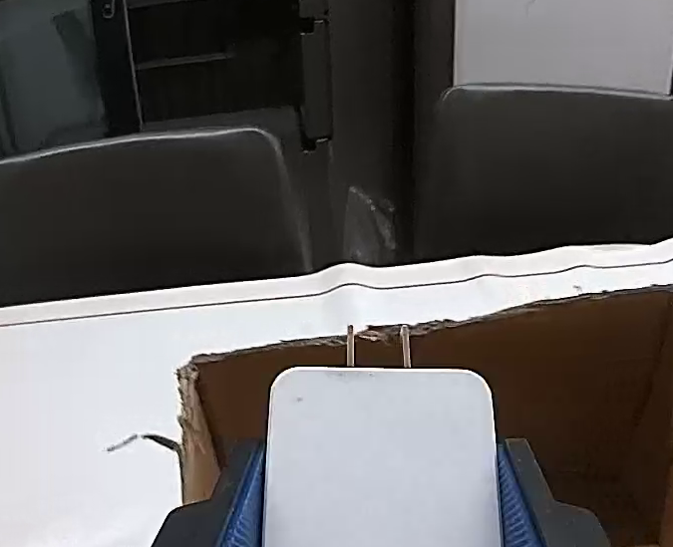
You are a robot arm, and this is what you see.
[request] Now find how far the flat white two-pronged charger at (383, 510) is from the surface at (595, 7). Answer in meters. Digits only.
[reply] 1.436
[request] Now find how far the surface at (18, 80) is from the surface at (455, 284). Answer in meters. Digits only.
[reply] 1.254
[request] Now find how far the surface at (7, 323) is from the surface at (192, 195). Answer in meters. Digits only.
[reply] 0.224
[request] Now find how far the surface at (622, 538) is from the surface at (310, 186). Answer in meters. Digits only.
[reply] 1.518
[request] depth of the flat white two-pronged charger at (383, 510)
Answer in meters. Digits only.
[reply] 0.102
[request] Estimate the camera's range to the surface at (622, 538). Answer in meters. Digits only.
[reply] 0.297
